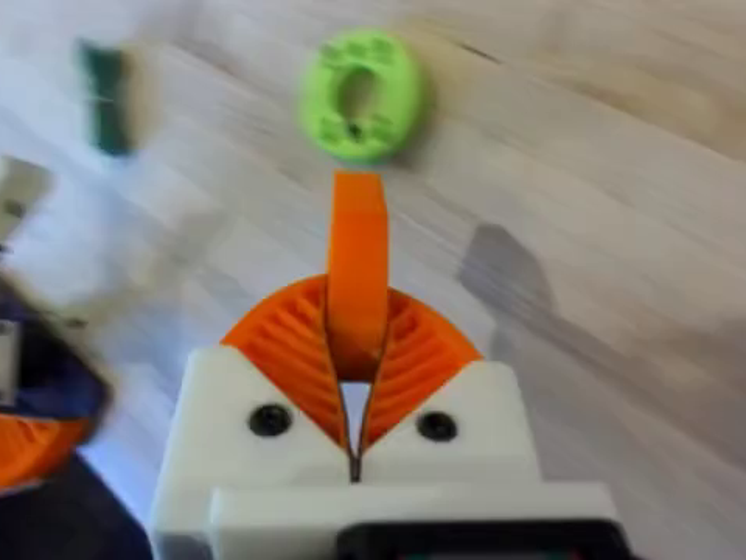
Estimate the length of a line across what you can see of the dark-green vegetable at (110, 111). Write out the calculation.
Physical span ≈ 9.2 cm
Endpoints: (101, 49), (116, 152)
Span in pixels = √((116 - 101)² + (152 - 49)²) = 104 px
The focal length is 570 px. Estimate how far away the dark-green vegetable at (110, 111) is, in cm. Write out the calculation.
Distance = focal length × physical span / span in pixels = 570 × 9.2 / 104 = 50.4 cm
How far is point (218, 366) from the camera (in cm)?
15.5
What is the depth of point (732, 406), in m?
0.29
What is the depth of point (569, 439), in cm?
32.6
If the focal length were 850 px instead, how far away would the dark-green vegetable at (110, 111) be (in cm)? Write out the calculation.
Distance = focal length × physical span / span in pixels = 850 × 9.2 / 104 = 75.2 cm
